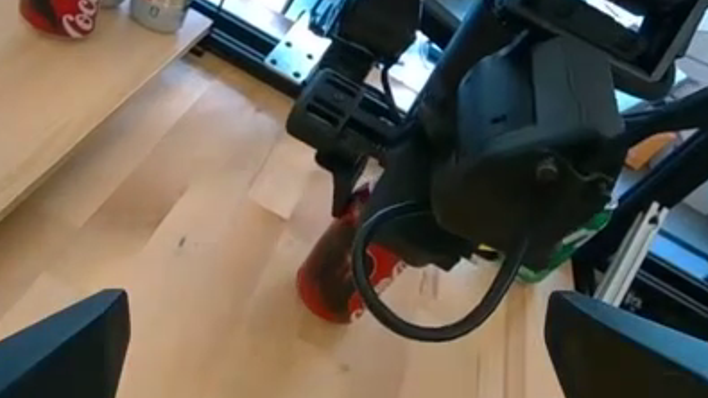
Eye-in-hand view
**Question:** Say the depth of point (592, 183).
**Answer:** The camera is 23.8 cm from point (592, 183).

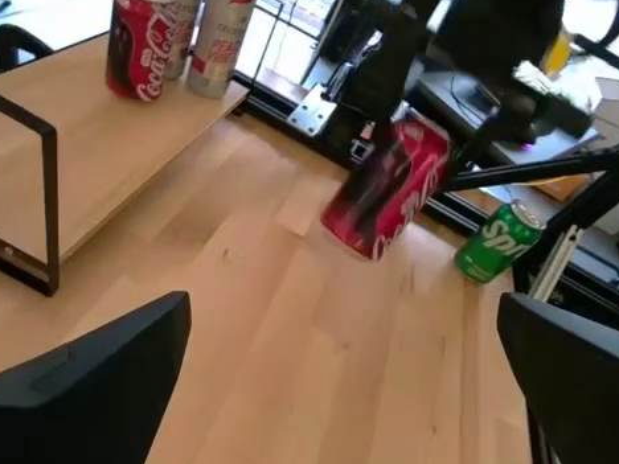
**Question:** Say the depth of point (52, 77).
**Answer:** The camera is 47.7 cm from point (52, 77).

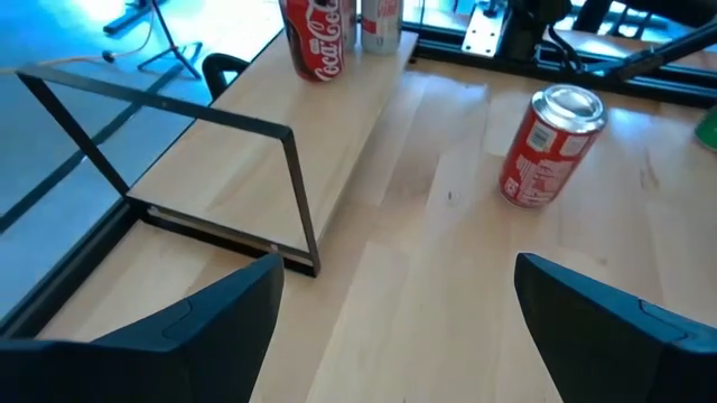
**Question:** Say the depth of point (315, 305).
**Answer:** The camera is 33.0 cm from point (315, 305).

